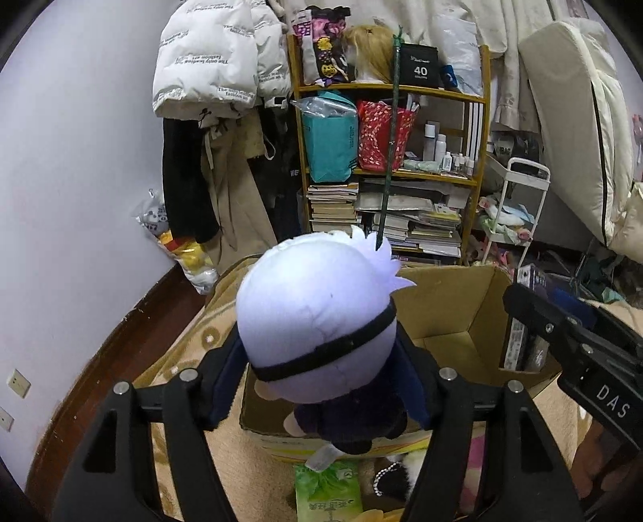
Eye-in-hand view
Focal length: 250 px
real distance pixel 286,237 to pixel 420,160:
66cm
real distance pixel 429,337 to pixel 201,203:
81cm
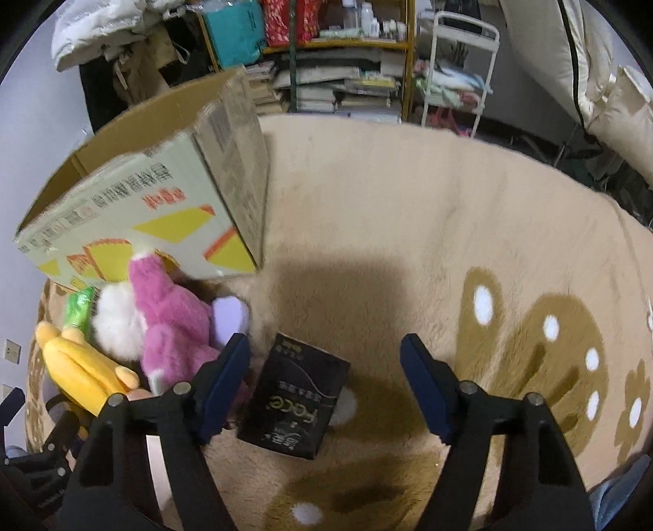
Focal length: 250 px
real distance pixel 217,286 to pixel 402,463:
18cm
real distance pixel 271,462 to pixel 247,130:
23cm
